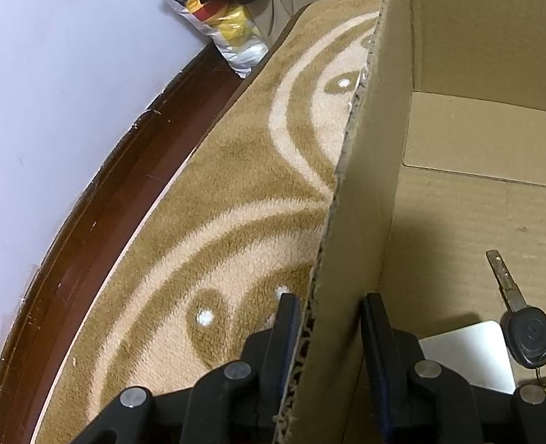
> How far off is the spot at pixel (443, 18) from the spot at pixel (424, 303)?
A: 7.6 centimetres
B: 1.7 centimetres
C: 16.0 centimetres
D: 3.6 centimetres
C
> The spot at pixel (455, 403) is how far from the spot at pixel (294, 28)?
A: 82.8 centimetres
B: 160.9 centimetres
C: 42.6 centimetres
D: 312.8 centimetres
C
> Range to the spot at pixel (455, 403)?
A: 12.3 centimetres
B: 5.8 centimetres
B
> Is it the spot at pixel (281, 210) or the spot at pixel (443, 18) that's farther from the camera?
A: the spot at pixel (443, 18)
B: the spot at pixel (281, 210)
B
